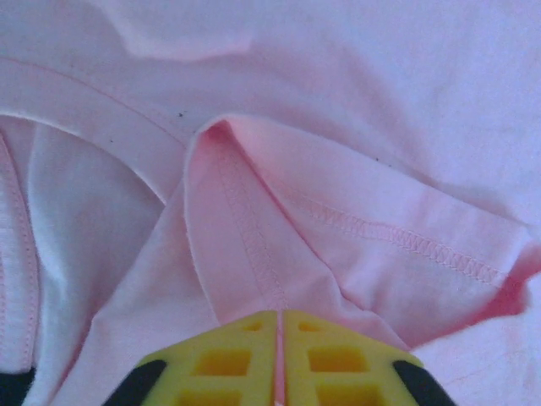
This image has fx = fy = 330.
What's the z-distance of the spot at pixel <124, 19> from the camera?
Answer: 3.9 inches
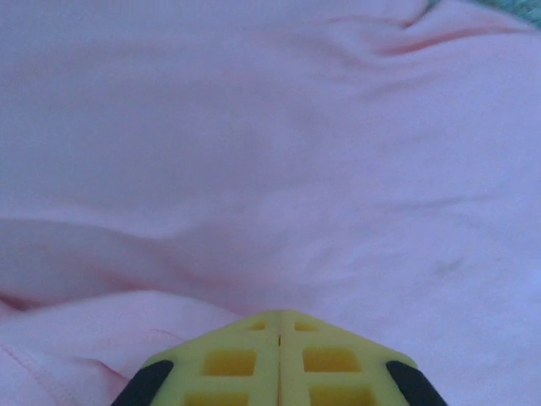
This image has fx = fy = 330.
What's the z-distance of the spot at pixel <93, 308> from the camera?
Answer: 5.1 inches
